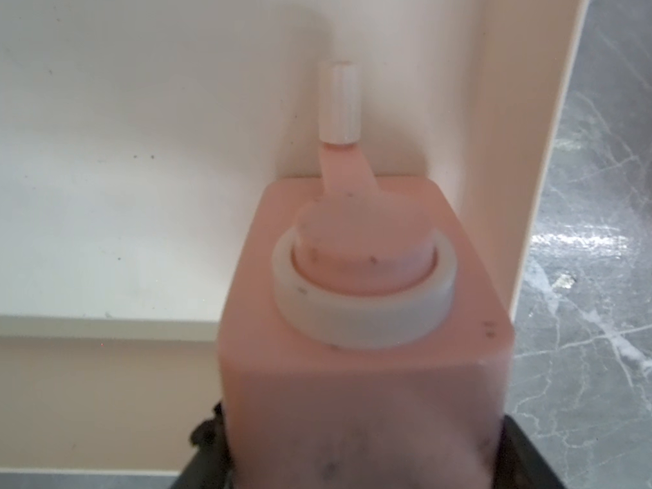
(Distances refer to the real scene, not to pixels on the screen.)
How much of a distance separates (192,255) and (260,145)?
46 millimetres

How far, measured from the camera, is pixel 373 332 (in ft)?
0.230

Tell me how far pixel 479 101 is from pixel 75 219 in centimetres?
13.5

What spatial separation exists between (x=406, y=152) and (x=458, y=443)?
0.082 metres

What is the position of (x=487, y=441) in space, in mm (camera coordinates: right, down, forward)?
(28, 32, 77)

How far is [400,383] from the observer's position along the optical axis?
2.76 inches

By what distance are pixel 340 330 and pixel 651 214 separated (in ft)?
0.434

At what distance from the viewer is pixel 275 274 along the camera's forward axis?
0.077 metres

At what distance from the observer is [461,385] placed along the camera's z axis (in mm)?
70

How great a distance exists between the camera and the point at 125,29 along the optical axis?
0.401ft

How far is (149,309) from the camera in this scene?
6.64 inches

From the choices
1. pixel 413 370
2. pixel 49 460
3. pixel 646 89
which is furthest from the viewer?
pixel 49 460

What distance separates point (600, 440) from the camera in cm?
19.5

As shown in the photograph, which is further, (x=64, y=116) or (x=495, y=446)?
(x=64, y=116)

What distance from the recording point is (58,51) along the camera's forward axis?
0.127 m

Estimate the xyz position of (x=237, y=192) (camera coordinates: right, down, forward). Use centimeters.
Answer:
(-2.8, -1.6, 14.3)

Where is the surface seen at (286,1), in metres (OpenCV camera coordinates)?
(-0.011, -0.062, 0.114)

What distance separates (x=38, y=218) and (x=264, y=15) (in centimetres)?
9.9

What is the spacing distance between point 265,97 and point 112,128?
4.8cm

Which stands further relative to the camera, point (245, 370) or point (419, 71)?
point (419, 71)

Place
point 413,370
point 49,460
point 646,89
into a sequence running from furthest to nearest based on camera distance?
point 49,460 → point 646,89 → point 413,370

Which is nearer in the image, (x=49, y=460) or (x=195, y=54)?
(x=195, y=54)

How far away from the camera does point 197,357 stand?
0.175 m
